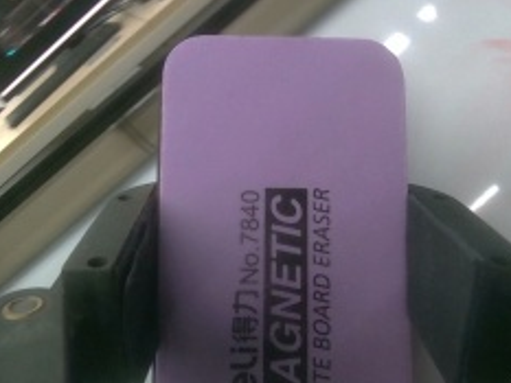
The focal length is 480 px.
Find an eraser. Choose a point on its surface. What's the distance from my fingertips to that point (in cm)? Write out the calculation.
Where the fingertips would meet: pixel (276, 217), depth ≈ 11.2 cm
Eraser: pixel (281, 360), depth ≈ 9.1 cm
Forward = object depth - fingertip depth = 9.1 - 11.2 = -2.1 cm
Right of the fingertips ≈ -0.1 cm
Down from the fingertips ≈ 2.6 cm
Straight-line distance = sqrt(forward^2 + right^2 + down^2) = sqrt((-2.1)^2 + (-0.1)^2 + 2.6^2) = 3.3 cm
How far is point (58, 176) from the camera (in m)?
1.28
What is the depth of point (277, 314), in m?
0.09
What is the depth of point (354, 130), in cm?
9.3
